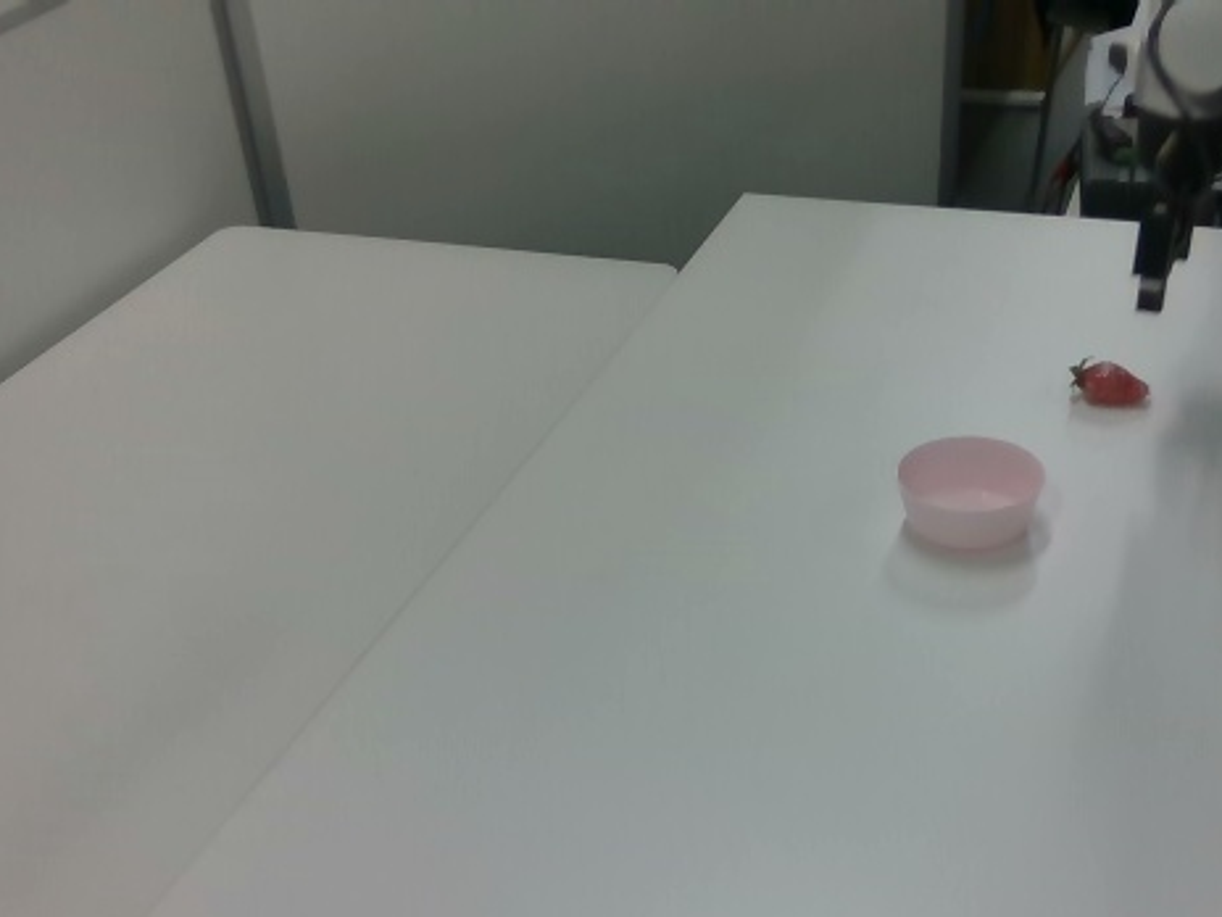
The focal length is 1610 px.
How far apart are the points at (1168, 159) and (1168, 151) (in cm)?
0.7
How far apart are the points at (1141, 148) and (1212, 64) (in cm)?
20.3
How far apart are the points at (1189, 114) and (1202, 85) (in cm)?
13.8
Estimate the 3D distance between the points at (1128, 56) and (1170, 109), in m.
0.071
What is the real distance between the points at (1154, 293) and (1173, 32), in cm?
27.1
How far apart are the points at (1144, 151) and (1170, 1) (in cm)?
18.8
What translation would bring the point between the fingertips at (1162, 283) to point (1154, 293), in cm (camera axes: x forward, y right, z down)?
-5.2, -2.3, 2.0
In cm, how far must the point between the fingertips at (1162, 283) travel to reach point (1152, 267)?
8.9
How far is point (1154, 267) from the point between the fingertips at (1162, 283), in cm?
8.9
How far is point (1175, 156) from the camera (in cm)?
128.2
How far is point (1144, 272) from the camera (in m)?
1.318
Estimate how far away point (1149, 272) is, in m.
1.316
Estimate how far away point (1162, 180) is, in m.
1.300
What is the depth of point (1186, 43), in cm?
110.9
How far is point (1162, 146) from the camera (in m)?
1.283
